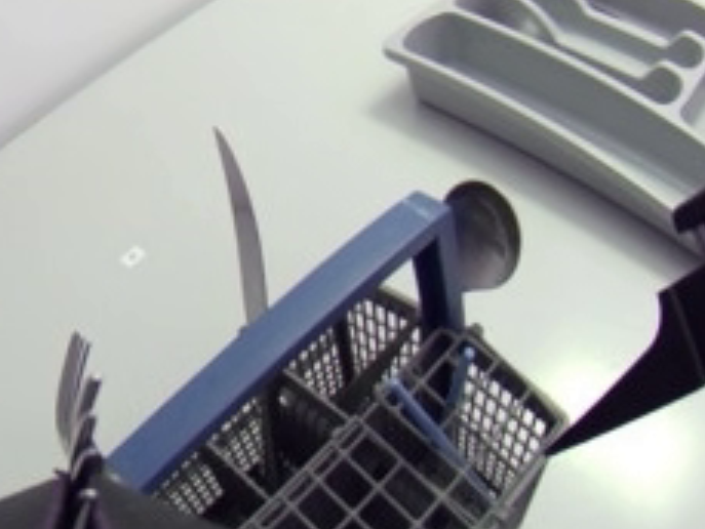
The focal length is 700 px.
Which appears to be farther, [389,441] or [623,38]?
[623,38]

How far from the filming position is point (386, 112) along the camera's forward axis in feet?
2.028

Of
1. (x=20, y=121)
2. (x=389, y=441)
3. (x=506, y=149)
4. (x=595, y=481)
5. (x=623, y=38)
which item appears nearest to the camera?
(x=389, y=441)

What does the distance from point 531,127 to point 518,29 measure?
0.170 meters

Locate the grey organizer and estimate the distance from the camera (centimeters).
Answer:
[564,7], 65.2 centimeters

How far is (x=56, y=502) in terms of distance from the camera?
0.082 m

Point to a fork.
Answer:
(72,499)

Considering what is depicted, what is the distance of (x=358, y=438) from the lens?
0.944ft

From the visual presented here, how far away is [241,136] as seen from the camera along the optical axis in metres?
0.623

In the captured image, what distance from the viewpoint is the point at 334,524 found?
0.906ft

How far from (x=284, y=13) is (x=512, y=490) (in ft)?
2.057

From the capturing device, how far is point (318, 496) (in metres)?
0.278

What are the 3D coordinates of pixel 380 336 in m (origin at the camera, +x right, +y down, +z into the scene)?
(0.014, 0.035, 0.348)

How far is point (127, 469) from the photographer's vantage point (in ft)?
0.594

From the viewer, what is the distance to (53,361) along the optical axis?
0.481 m

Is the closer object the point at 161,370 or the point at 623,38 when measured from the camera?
the point at 161,370

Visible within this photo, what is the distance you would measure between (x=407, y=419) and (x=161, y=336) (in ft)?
0.840

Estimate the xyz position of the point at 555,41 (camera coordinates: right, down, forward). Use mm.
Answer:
(204, -201, 618)

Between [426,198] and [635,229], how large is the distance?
316 millimetres
